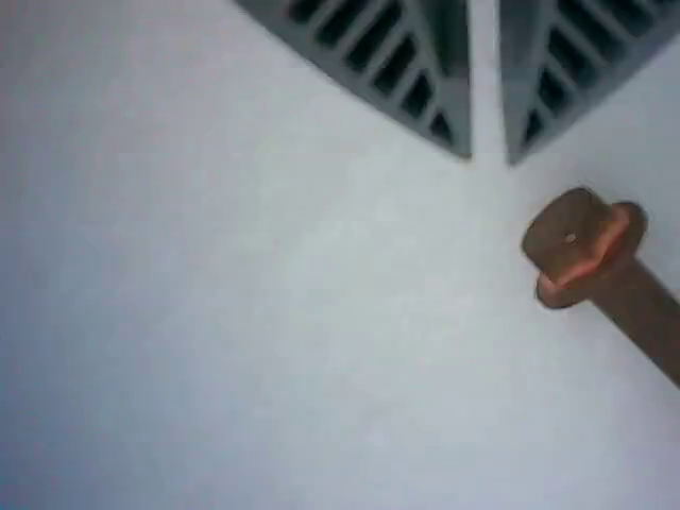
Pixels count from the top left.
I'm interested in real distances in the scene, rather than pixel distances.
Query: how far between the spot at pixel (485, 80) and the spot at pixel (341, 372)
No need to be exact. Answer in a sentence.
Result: My estimate is 128 mm.
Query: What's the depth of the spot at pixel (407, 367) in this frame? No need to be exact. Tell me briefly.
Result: Estimated at 161 mm.
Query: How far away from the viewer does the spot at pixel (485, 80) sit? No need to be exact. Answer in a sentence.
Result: That's 194 mm.
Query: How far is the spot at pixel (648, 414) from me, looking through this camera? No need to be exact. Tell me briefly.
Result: 161 mm from the camera.
